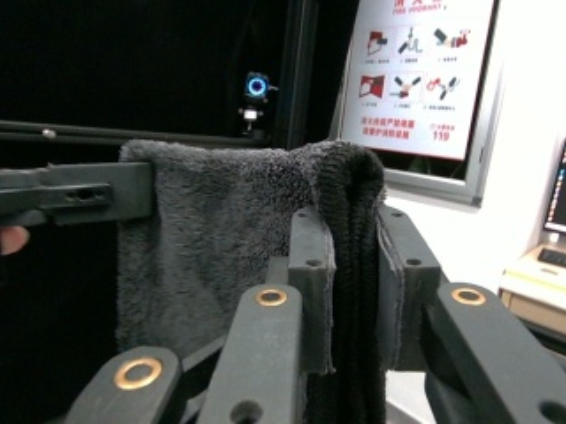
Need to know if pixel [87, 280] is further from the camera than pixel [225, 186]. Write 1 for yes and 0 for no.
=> 1
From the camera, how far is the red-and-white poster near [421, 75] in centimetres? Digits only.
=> 124
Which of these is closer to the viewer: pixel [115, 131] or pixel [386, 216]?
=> pixel [386, 216]
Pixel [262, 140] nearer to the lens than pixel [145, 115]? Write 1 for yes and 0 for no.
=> 0
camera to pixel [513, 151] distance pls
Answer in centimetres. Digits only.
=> 112
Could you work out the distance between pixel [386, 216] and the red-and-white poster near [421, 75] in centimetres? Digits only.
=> 130
